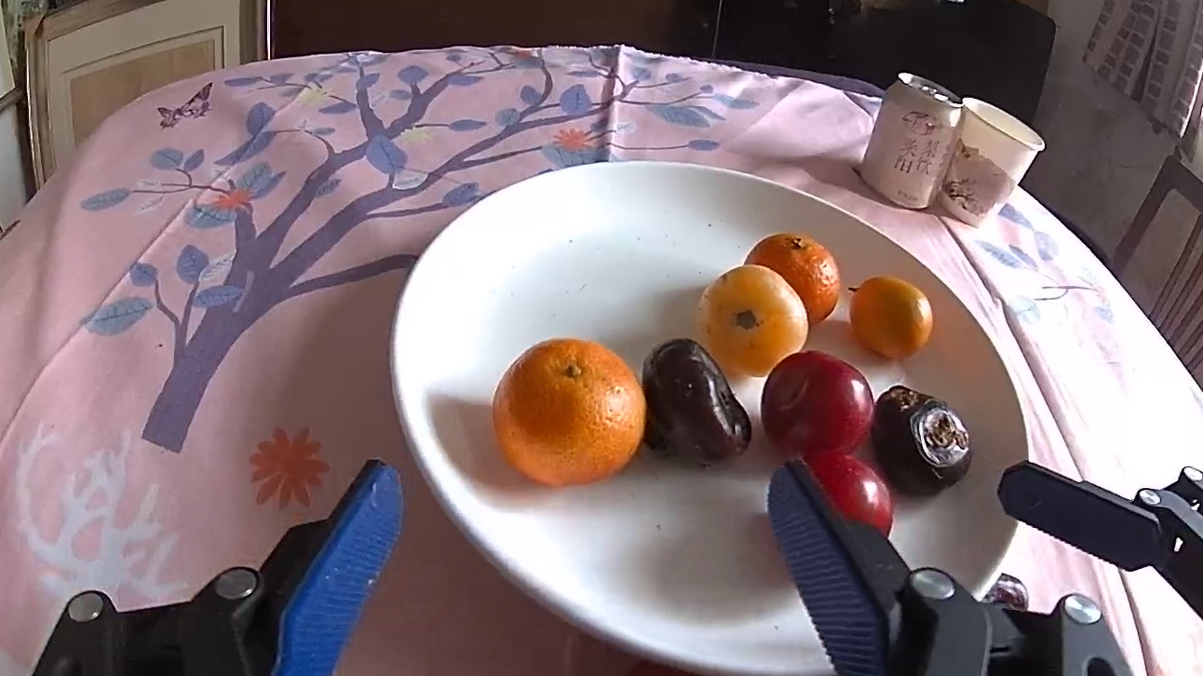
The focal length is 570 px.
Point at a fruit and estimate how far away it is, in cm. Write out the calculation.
Position in the image: (568, 404)
Edge pixels: (493, 412), (644, 412)
Span in the image = 644 - 493 = 151 px
Real span: about 4.5 cm
Distance from the camera = focal length * real span / span in the image = 570 * 4.5 / 151 = 17.0 cm
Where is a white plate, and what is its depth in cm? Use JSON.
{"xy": [661, 560], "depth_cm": 16.4}
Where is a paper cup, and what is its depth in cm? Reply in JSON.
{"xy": [997, 147], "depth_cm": 31.8}
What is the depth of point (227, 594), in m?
0.067
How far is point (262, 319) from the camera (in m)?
0.232
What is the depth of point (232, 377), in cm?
20.6
